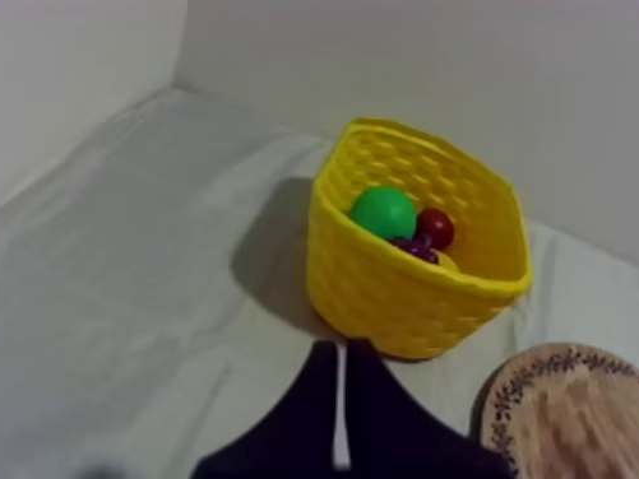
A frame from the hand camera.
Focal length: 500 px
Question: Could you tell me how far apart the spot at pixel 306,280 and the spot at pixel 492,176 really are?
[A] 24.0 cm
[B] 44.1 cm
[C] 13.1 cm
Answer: A

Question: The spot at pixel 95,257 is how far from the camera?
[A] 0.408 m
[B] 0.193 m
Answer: A

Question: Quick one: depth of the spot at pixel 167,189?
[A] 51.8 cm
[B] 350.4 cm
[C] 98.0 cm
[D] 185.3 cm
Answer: A

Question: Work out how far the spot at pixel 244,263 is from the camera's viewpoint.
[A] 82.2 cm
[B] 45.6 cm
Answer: B

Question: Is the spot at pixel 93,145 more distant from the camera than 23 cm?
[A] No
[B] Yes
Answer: B

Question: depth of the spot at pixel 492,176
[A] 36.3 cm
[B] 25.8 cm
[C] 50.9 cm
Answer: C

